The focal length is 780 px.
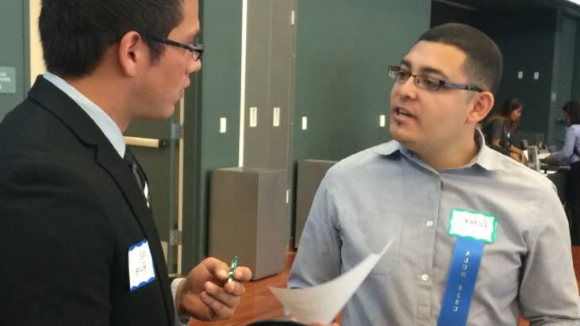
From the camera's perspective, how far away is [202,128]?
5.81 meters

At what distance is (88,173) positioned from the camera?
103cm

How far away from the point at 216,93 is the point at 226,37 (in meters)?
0.43

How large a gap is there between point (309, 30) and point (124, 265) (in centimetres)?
634

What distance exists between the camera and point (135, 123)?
19.9ft

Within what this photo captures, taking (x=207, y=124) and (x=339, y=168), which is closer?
(x=339, y=168)

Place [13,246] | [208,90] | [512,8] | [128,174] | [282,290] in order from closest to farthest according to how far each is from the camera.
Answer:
[13,246] < [128,174] < [282,290] < [208,90] < [512,8]

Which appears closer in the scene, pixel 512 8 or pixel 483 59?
pixel 483 59

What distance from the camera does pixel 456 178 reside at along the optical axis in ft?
5.38

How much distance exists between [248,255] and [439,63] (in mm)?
4310

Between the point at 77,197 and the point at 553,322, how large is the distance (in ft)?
3.51

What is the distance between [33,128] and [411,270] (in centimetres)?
85

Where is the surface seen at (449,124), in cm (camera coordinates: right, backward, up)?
(34, -163, 8)

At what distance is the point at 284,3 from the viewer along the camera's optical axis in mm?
6343

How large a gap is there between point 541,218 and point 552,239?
48mm

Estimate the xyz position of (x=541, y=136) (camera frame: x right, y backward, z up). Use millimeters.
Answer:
(4445, -13605, 476)

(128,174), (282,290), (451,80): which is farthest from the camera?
(451,80)

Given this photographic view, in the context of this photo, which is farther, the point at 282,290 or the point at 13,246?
the point at 282,290

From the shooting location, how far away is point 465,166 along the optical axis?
1.64 metres

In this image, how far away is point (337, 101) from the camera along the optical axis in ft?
25.6

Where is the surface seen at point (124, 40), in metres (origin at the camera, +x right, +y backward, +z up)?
(-0.23, -1.09, 0.17)

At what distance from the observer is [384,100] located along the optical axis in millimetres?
8595

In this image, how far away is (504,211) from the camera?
1.59m
